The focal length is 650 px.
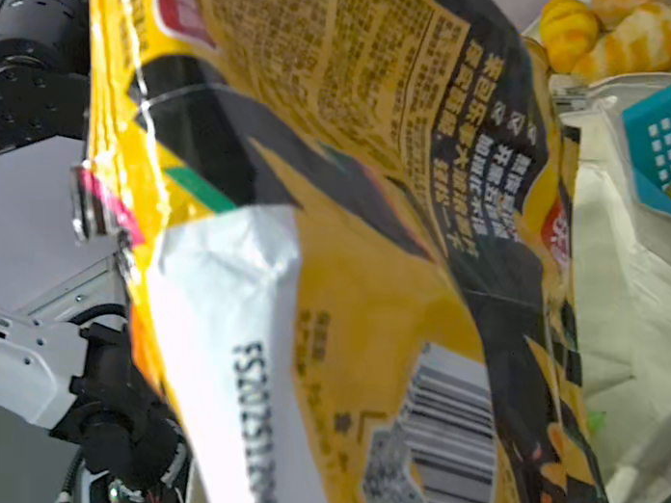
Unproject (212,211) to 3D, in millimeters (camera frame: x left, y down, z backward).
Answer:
(14, -4, -72)

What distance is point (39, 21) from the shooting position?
0.314 meters

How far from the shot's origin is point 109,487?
0.611m

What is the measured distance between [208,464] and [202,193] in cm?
2.7

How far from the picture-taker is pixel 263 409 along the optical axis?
0.214 ft

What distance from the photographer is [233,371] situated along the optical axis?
0.066 meters

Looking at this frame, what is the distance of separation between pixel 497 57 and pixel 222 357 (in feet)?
0.432

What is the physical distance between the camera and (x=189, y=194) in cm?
7.2

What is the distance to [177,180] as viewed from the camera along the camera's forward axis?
73 mm

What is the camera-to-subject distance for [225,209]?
7.2cm

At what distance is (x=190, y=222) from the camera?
0.235 feet

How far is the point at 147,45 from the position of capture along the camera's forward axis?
8.0cm

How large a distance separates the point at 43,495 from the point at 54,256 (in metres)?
0.283

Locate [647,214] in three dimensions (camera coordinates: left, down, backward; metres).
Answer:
(-0.139, -0.017, -0.304)

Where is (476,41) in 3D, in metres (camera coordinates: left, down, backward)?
(-0.035, -0.051, -0.166)
